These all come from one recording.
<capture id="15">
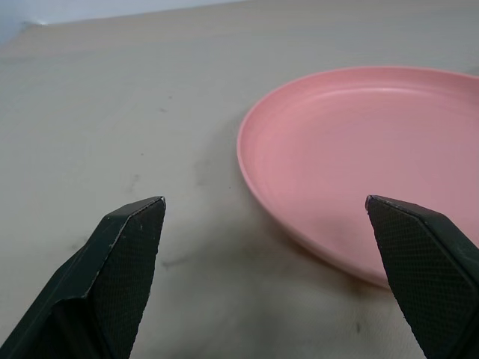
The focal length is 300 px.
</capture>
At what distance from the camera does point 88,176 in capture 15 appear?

8.0 inches

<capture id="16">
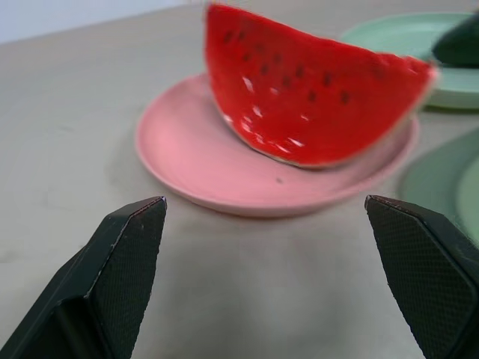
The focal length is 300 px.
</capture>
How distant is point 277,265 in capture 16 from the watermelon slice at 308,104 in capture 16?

4.2 inches

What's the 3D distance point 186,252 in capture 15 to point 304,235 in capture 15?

2.3 inches

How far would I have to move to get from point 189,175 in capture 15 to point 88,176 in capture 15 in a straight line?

2.8 inches

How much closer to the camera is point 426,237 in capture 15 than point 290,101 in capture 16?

5.1 inches

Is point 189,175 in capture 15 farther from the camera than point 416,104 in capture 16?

Yep

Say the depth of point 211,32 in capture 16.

8.7 inches

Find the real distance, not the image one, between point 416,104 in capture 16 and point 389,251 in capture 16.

4.1 inches

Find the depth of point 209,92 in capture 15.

11.1 inches

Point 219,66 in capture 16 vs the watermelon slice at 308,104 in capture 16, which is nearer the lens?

The watermelon slice at 308,104 in capture 16

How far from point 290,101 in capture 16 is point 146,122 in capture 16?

4.3 inches

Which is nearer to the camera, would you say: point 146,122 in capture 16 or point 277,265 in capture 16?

Point 277,265 in capture 16

